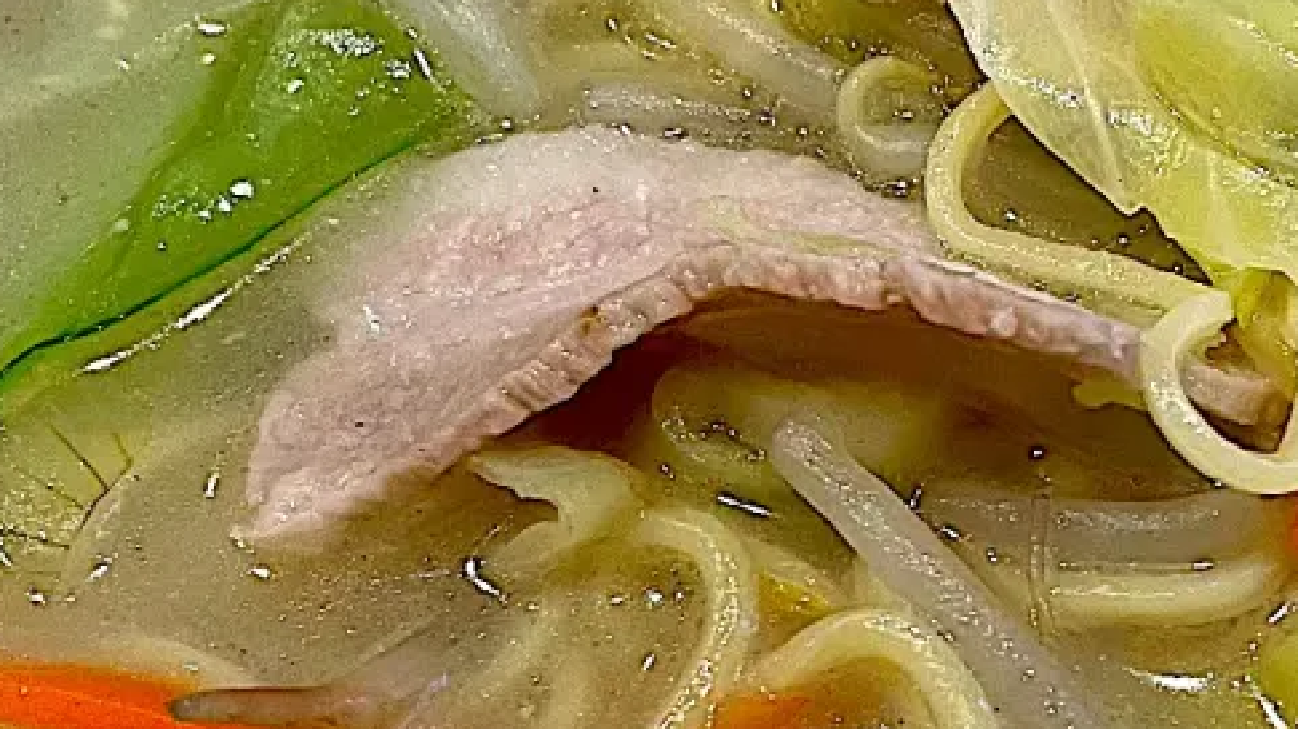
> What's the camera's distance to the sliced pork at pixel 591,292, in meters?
0.282m.
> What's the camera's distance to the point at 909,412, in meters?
0.289m.
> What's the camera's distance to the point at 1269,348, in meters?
0.285m.
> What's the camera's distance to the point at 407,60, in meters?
0.311m.
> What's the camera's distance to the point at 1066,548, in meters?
0.286m.
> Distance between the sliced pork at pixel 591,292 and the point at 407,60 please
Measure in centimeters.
4.0cm.
